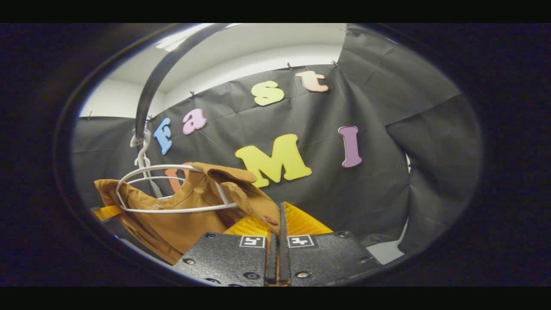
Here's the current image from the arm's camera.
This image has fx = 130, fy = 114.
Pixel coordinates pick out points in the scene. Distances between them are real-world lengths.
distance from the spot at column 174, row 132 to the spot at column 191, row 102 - 27.8 centimetres
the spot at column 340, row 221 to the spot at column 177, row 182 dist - 113.0 centimetres
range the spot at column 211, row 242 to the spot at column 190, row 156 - 82.1 centimetres
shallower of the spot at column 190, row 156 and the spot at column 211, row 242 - the spot at column 211, row 242
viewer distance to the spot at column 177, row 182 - 65.9 centimetres
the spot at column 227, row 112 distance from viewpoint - 67.1 centimetres
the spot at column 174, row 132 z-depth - 66.0 centimetres
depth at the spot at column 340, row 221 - 71.9 centimetres
